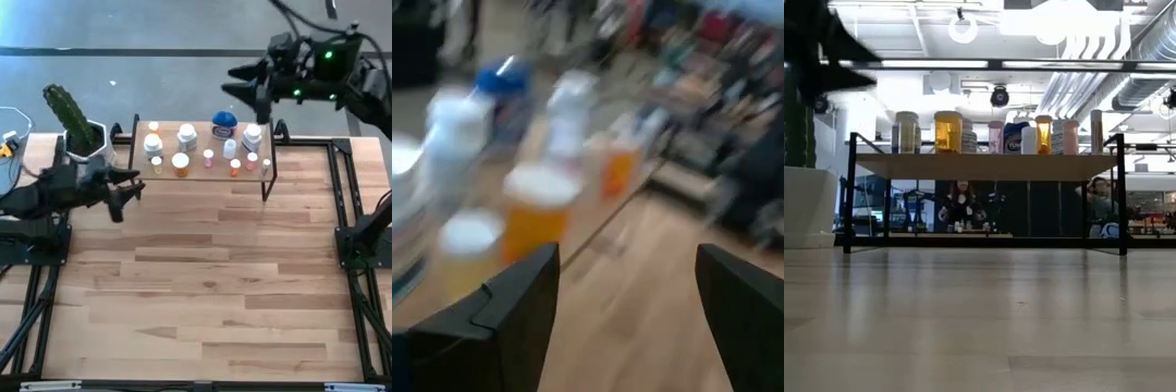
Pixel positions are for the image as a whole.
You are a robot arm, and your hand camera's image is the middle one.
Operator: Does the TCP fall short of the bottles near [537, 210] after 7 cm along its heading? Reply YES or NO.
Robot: YES.
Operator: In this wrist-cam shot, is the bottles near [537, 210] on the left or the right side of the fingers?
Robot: It's left for the bottles near [537, 210].
